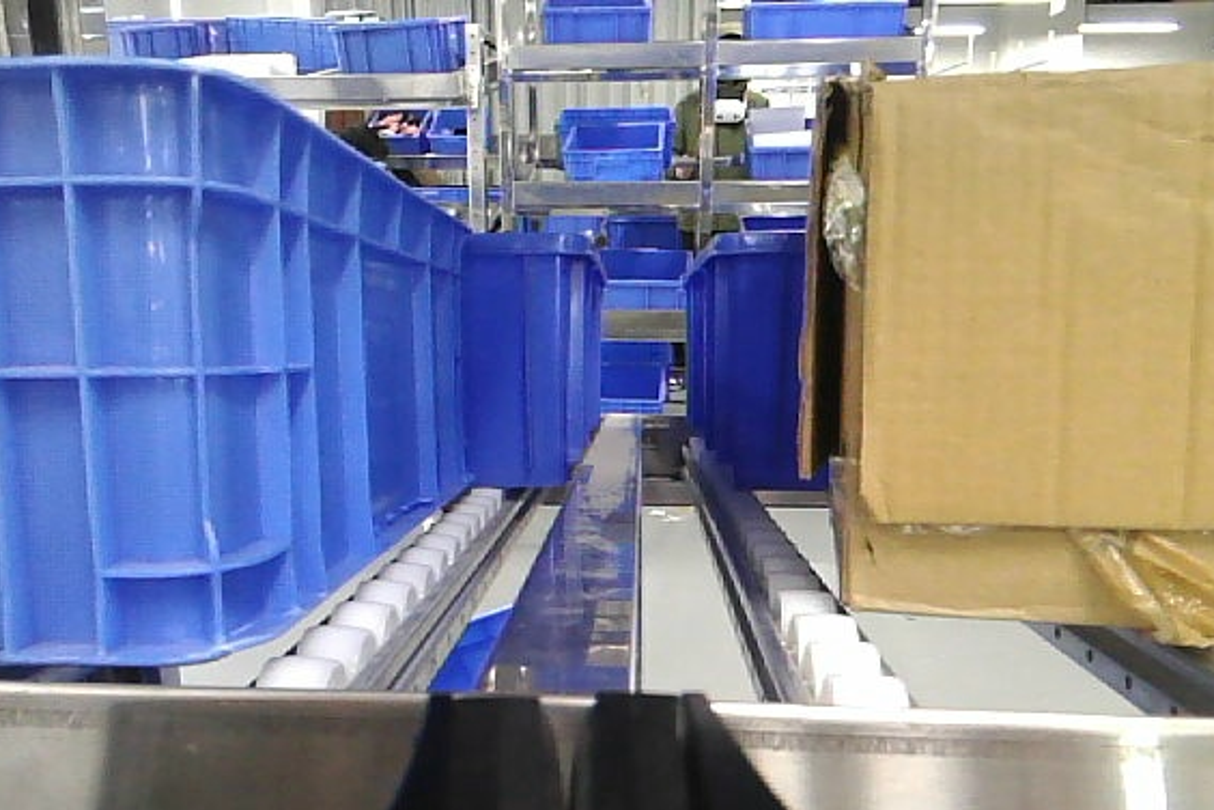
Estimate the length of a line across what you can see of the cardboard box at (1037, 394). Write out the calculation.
Actual size ≈ 19.1 cm
Edges: (1037, 74), (1037, 619)
Size in the image = 619 − 74 = 545 px
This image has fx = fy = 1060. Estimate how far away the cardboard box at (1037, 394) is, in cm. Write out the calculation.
Distance from the camera = focal length × actual size ÷ size in the image = 1060 × 19.1 ÷ 545 = 37.1 cm
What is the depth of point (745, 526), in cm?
59.1
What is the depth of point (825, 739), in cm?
24.1
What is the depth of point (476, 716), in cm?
10.5
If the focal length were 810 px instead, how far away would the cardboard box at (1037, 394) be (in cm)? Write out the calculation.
Distance from the camera = focal length × actual size ÷ size in the image = 810 × 19.1 ÷ 545 = 28.4 cm
